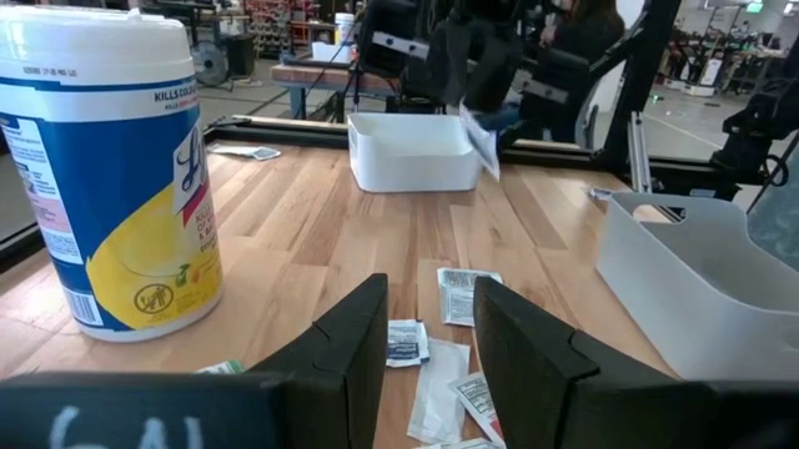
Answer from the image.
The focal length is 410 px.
* **the blue-printed white packet at 408,347 up/down from approach axis (gripper frame):** down by 13.7 centimeters
* **left/right shift for the blue-printed white packet at 408,347:** left by 0.6 centimeters
